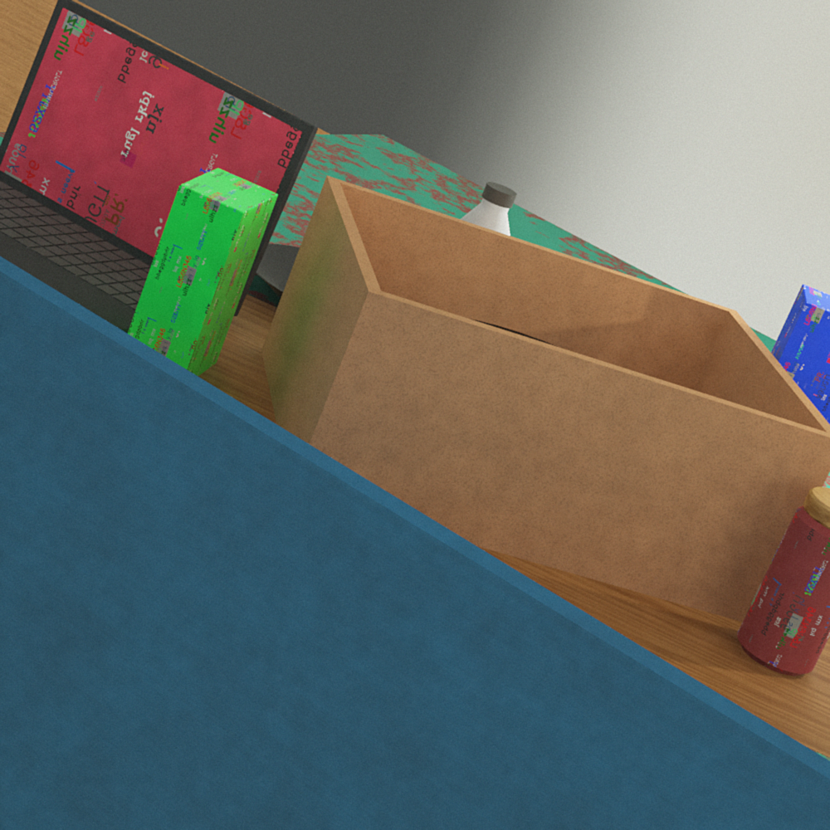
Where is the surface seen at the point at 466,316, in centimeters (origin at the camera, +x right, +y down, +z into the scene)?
(4.5, -8.8, 186.0)

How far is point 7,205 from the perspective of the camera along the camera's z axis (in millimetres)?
1924

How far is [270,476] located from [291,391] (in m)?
0.51

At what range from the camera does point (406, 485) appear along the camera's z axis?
5.233 feet

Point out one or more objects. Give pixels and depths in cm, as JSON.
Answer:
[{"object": "box", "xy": [202, 268], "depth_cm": 166.1}]

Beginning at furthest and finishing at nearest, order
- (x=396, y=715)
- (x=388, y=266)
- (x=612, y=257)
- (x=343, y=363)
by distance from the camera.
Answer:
(x=612, y=257)
(x=388, y=266)
(x=343, y=363)
(x=396, y=715)

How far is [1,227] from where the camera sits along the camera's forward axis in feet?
6.11

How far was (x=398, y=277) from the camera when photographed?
1.84 meters

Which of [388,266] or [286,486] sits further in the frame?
[388,266]

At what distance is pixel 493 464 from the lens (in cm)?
159.9

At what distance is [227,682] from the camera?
1214 millimetres

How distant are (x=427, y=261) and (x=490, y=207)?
117 millimetres

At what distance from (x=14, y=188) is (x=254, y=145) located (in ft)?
0.86

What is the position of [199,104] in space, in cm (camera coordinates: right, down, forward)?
(-19.5, -28.2, 189.3)

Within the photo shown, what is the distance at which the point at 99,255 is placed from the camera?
189.0 centimetres

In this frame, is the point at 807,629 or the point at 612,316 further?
the point at 612,316

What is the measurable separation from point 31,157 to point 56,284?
241mm

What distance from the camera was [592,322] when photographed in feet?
6.17
